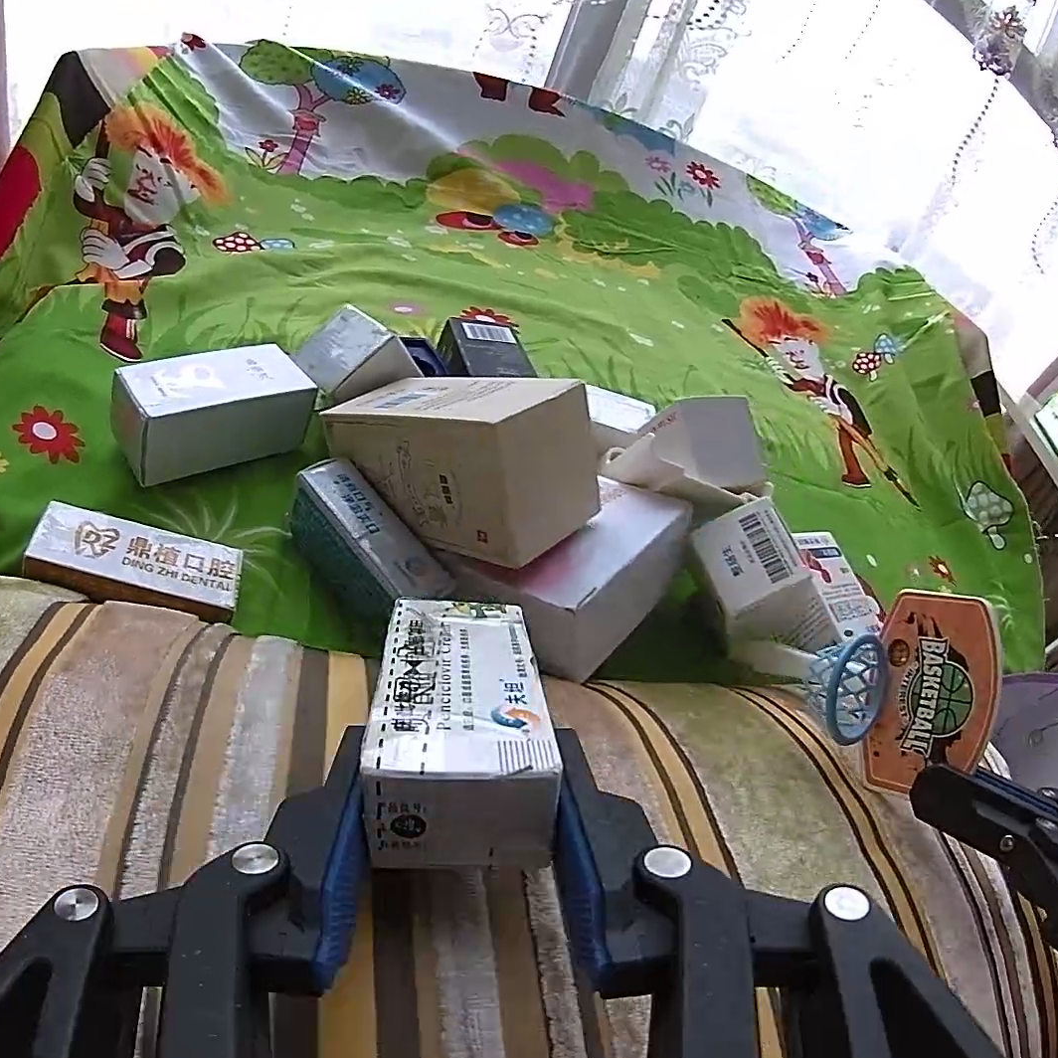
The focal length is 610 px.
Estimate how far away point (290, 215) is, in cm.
42.3
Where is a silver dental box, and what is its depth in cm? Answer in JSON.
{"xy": [135, 557], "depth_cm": 19.4}
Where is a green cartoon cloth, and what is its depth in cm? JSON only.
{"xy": [568, 273], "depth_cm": 48.0}
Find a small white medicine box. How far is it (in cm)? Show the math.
Location: (458, 722)
Opposite edges: (365, 734), (554, 734)
Size in pixels = 554 − 365 = 189 px
Physical size ≈ 3.3 cm
Distance = focal length × physical size ÷ size in pixels = 610 × 3.3 ÷ 189 = 10.7 cm
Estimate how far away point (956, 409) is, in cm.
44.2
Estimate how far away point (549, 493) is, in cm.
20.1
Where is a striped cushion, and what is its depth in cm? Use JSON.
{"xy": [90, 712], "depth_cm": 12.6}
